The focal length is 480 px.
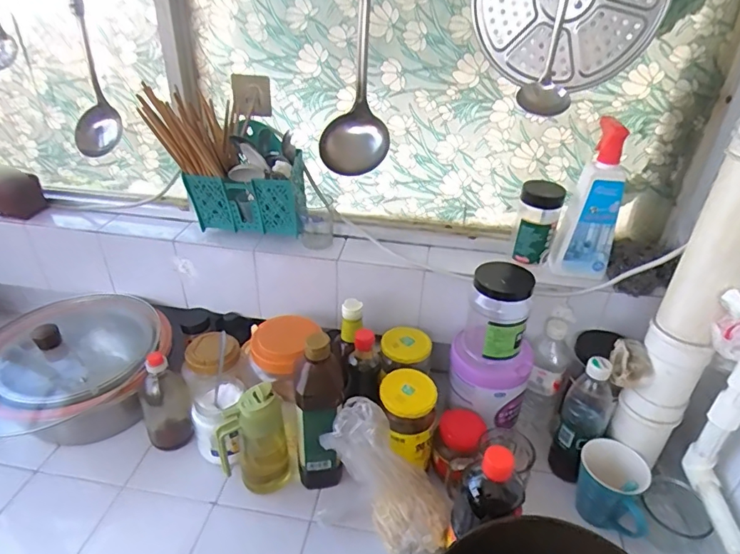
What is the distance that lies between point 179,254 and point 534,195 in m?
0.61

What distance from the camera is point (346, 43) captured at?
735mm

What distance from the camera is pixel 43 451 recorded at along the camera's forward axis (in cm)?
80.3

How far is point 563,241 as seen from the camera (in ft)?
2.54

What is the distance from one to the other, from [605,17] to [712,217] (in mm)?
303

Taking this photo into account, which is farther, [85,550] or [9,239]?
[9,239]

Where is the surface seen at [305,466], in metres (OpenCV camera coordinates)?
(-0.098, 0.287, 0.733)

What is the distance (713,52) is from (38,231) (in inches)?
45.53

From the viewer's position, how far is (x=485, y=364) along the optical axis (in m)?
0.75

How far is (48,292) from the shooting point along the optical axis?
38.87 inches

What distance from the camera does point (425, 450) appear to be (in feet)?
2.41

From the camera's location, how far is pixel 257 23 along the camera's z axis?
730 mm

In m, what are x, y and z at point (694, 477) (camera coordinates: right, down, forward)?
(0.443, 0.274, 0.659)

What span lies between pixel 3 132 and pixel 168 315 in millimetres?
491

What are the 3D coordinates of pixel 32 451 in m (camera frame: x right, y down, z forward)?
(-0.561, 0.290, 0.803)

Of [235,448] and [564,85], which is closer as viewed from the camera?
[564,85]

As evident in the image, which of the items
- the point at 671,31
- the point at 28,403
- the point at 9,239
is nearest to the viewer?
the point at 671,31

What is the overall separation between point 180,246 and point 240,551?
50.4 cm

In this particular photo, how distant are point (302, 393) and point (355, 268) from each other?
0.848 feet

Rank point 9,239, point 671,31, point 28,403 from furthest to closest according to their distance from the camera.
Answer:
point 9,239
point 28,403
point 671,31

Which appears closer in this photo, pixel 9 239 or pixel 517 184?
pixel 517 184

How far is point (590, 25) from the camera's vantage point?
2.130ft

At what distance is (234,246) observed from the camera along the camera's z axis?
34.40 inches
